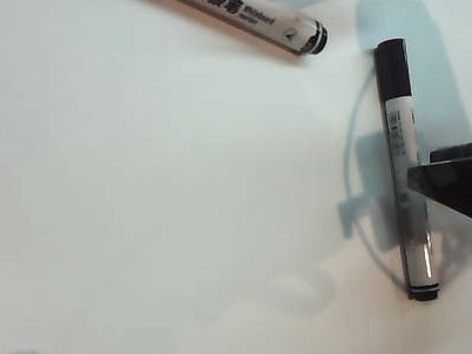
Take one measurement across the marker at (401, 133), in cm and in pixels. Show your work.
Real span ≈ 14.4 cm
Edge pixels: (388, 40), (424, 300)
Apparent span = sqrt((424 - 388)^2 + (300 - 40)^2) = 262 px
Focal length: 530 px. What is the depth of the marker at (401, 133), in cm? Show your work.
Depth = focal length * real span / apparent span = 530 * 14.4 / 262 = 29.1 cm
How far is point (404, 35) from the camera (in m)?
0.317
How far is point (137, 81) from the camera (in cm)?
19.5
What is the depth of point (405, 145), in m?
0.292
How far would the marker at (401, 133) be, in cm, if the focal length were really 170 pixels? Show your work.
Depth = focal length * real span / apparent span = 170 * 14.4 / 262 = 9.3 cm
